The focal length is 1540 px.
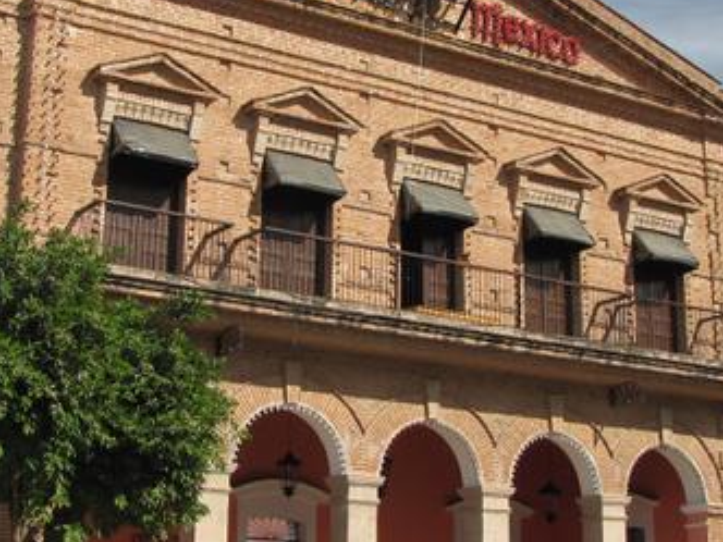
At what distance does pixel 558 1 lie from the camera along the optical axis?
88.9 ft

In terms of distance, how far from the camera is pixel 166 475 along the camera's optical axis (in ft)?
57.8

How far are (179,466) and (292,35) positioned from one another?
8805mm

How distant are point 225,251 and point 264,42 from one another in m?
3.55

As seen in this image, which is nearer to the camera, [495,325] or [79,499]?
[79,499]

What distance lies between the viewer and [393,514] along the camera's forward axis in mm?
25584

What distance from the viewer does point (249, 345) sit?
21.9 meters

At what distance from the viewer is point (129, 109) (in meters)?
22.1

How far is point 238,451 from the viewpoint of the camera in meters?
23.2

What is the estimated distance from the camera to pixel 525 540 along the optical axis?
2739 centimetres

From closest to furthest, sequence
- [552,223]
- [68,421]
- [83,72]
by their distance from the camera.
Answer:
[68,421], [83,72], [552,223]

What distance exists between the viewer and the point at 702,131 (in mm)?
28793

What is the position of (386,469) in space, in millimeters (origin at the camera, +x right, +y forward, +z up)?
(407, 25548, -3255)

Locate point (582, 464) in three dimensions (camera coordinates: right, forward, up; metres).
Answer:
(3.57, 25.16, -3.12)

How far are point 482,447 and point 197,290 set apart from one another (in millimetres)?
6013

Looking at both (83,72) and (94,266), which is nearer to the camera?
(94,266)

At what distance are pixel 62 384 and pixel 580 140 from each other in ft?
42.7

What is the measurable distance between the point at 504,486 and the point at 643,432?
3240mm

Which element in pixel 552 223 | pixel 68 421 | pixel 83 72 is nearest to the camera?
pixel 68 421

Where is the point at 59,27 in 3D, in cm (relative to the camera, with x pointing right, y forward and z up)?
(-428, 2164, 346)

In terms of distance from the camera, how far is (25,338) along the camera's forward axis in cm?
1689

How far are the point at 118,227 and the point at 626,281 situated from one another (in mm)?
9540

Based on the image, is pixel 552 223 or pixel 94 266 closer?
pixel 94 266
